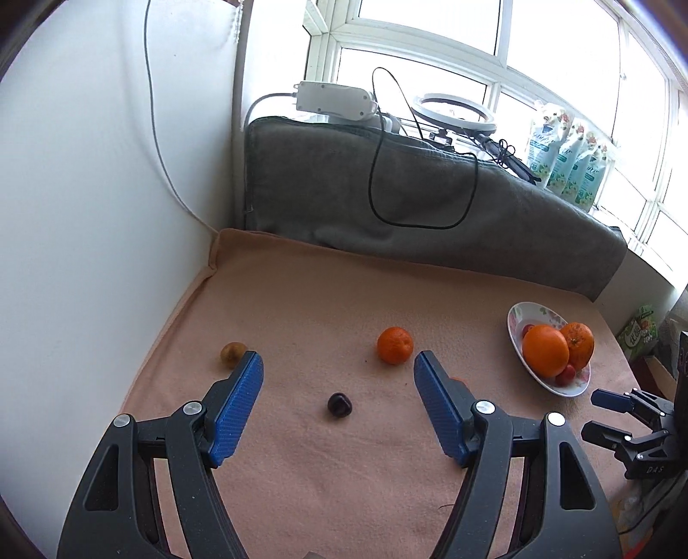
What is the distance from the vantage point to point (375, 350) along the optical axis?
295 millimetres

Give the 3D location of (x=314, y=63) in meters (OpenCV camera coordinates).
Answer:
(-0.095, -0.856, 0.748)

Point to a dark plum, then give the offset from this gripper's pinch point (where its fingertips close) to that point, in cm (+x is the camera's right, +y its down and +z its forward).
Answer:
(340, 404), offset (0.1, 7.2, 9.0)

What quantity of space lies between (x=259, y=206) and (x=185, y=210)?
0.140 metres

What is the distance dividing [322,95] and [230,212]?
232 mm

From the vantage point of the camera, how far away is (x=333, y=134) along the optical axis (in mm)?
326

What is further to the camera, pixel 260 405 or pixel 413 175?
pixel 413 175

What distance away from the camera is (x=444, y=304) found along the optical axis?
36.9 centimetres

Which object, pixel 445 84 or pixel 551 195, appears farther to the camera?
pixel 445 84

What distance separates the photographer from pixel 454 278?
411 mm

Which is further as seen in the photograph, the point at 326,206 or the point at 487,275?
the point at 487,275

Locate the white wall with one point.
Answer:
(108, 194)

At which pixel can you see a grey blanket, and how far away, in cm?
(429, 207), 35.8 cm

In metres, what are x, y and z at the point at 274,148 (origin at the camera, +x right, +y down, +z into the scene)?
(-0.093, -0.195, 0.334)

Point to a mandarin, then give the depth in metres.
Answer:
(395,345), 0.270 metres

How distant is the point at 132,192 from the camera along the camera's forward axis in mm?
168

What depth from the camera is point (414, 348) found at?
304mm

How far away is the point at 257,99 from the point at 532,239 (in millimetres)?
508

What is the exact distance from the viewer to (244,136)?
322 mm

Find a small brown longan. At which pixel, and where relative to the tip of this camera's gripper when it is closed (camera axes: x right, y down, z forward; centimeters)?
[234, 354], offset (-10.4, 3.3, 11.1)

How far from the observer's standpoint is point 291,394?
238 millimetres

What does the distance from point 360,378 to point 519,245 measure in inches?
13.60
